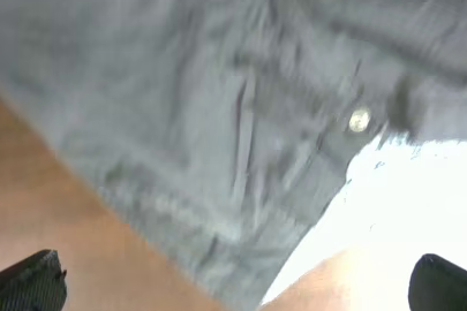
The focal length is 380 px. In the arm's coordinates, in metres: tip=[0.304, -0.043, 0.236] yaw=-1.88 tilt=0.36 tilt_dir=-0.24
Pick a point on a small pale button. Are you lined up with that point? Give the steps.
Small pale button: at (359, 121)
Spot straight below the gripper: (245, 155)
Gap right in the image ≈ 0.100 m
Gap up in the image ≈ 0.031 m
Image right, in the arm's axes = (cos(yaw), sin(yaw)) = (cos(-1.88), sin(-1.88)) = (-0.304, -0.953)
Image up, in the arm's axes = (-sin(yaw), cos(yaw)) = (0.953, -0.304)
Move = gap right × image right + gap up × image up = 0.100 × (-0.304, -0.953) + 0.031 × (0.953, -0.304) = (-0.001, -0.105) m
New position = tip + move = (0.304, -0.043) + (-0.001, -0.105) = (0.303, -0.148) m
Distance to move = √((-0.001)² + (-0.105)²) = 0.105 m
Lined up (within 0.02 m)? 0.105 ≥ 0.02, so no
